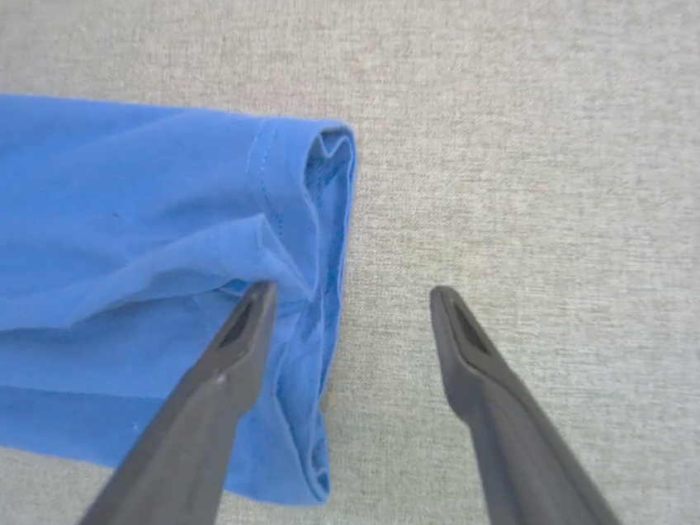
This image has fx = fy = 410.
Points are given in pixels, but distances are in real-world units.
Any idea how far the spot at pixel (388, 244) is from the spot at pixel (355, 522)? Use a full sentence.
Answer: The Euclidean distance from the spot at pixel (388, 244) to the spot at pixel (355, 522) measures 92 mm.
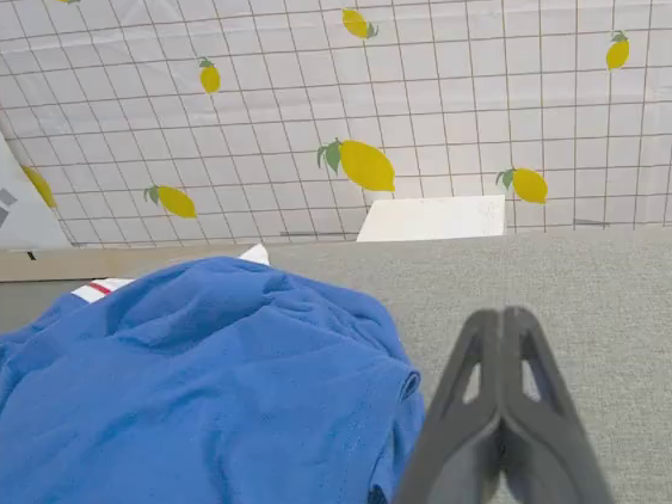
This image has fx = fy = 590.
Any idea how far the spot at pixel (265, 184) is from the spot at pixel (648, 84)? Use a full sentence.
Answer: The Euclidean distance from the spot at pixel (265, 184) to the spot at pixel (648, 84) measures 625 mm.
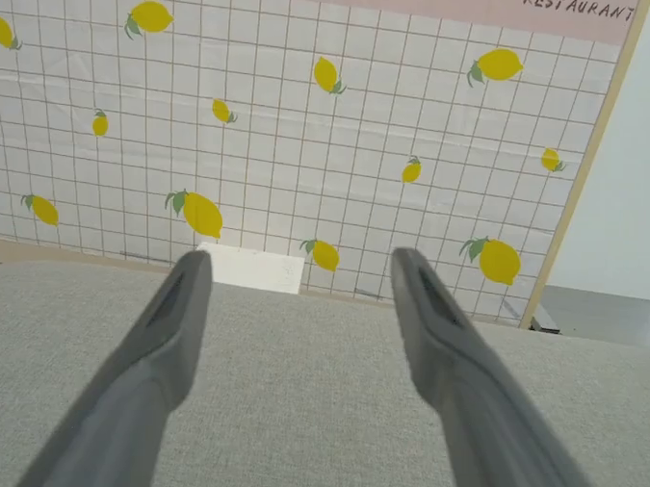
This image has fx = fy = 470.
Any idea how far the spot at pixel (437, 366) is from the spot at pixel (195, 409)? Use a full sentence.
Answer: The Euclidean distance from the spot at pixel (437, 366) to the spot at pixel (195, 409) measures 243 mm.
